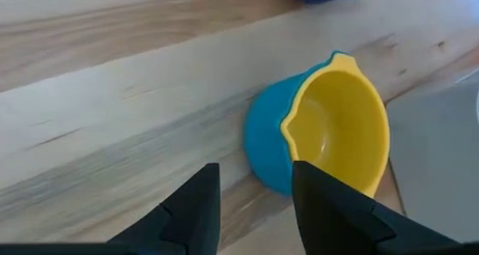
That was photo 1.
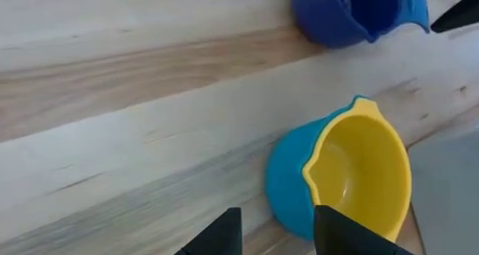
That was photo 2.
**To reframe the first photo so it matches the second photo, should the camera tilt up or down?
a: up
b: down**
a

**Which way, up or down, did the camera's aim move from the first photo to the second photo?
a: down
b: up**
b

